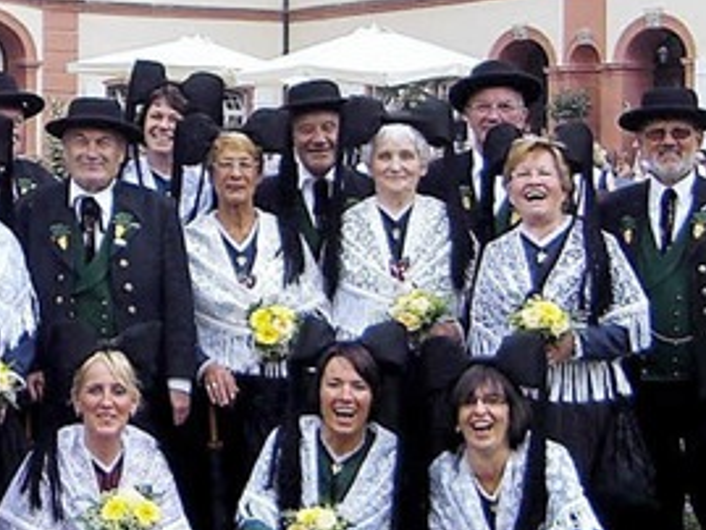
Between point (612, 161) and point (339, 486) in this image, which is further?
point (612, 161)

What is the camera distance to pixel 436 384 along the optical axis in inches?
284

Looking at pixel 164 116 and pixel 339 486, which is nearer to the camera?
pixel 339 486

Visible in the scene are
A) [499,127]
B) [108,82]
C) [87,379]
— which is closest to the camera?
[87,379]

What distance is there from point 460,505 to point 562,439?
66 cm

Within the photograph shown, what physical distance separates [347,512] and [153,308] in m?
1.14

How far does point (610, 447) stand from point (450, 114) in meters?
1.83

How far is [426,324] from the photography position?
24.3ft

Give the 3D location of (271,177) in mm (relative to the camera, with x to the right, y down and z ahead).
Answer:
(-317, -342, 8077)

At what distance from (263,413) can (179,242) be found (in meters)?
0.71

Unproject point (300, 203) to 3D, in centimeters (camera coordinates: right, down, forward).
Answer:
(-20, -23, 790)

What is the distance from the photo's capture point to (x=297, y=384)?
23.7 ft

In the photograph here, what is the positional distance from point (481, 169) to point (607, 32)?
22.1m

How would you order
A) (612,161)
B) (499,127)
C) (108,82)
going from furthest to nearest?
(108,82)
(612,161)
(499,127)

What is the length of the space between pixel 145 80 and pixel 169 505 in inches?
96.9

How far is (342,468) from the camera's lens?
280 inches

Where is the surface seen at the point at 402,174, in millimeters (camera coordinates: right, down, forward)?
(183, -333, 7656)

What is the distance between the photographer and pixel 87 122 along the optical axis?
772 cm

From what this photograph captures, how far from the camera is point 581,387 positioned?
24.8ft

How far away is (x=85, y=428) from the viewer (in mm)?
7018

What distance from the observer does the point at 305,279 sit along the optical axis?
305 inches

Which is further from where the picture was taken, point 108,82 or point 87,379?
point 108,82

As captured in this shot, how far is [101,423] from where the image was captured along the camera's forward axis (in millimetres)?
6904
